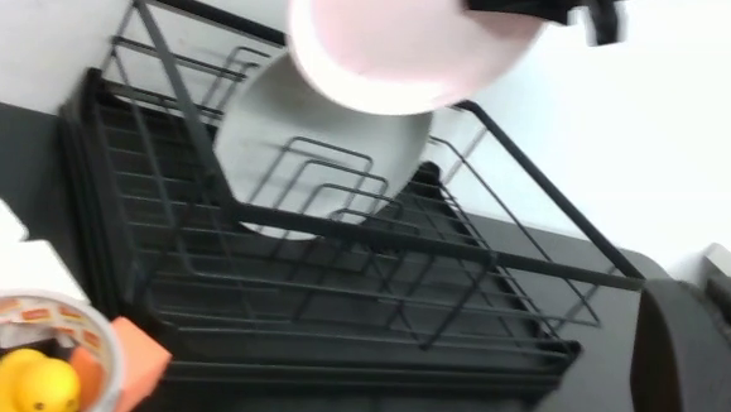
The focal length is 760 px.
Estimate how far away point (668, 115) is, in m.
1.02
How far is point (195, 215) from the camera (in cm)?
61.3
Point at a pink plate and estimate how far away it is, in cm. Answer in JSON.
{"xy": [385, 39], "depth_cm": 54.0}
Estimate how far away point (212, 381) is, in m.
0.48
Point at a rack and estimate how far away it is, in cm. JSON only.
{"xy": [413, 298], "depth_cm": 64.1}
